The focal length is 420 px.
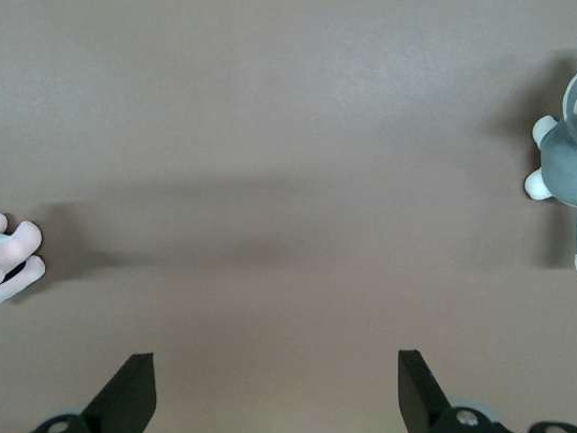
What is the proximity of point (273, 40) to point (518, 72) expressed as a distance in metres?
0.326

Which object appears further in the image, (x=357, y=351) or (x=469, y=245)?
(x=357, y=351)

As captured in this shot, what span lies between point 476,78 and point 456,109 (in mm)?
47

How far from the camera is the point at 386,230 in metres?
0.591

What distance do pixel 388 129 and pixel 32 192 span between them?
528mm

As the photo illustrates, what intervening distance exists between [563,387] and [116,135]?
2.515 ft

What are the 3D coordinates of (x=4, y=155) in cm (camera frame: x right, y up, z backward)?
(-41.7, 8.9, -61.8)

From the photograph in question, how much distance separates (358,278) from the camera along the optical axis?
61.1 centimetres

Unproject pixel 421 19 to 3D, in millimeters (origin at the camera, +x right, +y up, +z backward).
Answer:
(172, 255, -523)

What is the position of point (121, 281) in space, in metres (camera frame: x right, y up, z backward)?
(-0.257, -0.100, -0.648)

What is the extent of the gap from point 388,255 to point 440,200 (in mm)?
108

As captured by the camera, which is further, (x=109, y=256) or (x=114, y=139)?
(x=109, y=256)

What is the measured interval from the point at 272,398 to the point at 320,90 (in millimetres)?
480

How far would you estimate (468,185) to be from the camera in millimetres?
565

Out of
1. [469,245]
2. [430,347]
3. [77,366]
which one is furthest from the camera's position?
[77,366]

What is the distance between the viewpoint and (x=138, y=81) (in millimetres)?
575

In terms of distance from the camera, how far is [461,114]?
545 mm

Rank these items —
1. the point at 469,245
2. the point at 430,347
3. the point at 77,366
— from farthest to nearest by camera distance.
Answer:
the point at 77,366, the point at 430,347, the point at 469,245

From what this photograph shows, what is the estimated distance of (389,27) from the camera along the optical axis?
0.528 metres

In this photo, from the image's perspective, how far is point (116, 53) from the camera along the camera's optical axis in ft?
1.868

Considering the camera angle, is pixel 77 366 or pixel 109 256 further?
pixel 77 366

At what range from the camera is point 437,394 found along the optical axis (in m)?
0.116

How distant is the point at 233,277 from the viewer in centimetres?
62.9
